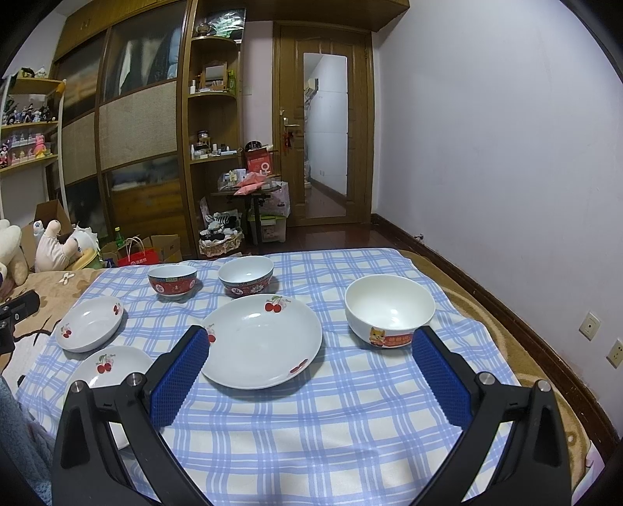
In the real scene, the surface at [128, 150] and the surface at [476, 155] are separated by 208.1 cm, point to point.
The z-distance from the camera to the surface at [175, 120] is 112.1 cm.
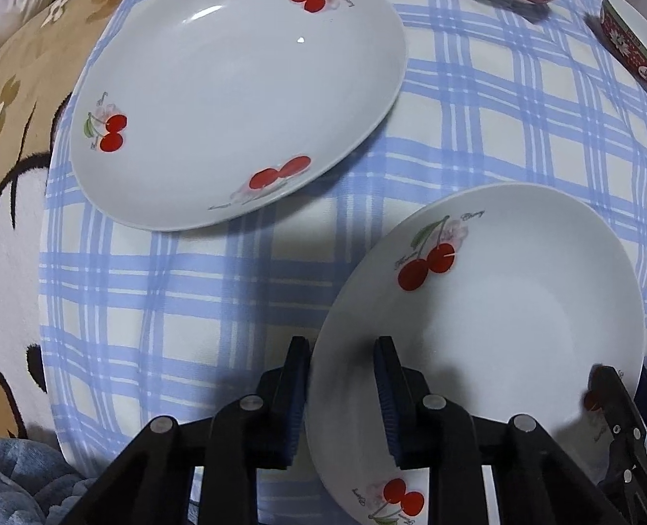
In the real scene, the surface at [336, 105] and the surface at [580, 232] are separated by 13.3 cm, point to point.
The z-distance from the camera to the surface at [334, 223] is 12.8 cm.
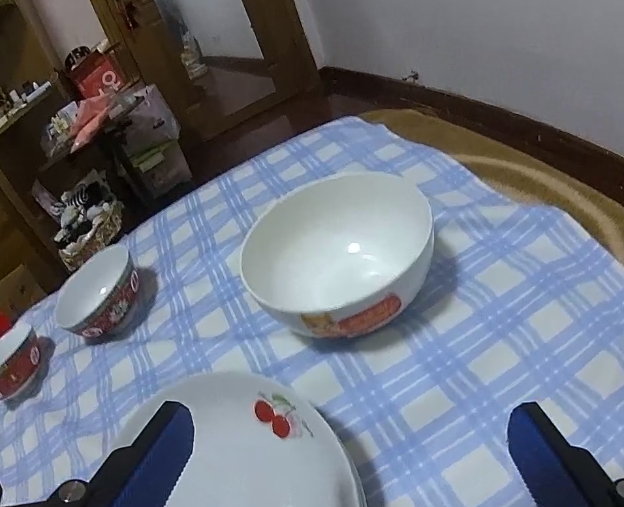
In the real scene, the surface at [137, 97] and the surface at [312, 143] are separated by 108.9 cm, point to point.
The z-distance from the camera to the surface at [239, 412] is 24.0 cm.
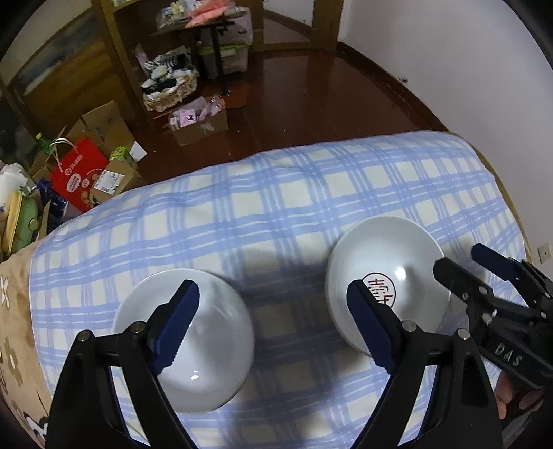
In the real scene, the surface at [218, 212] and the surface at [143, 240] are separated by 8.6 cm, point to point.
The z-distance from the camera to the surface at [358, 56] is 120.4 cm.
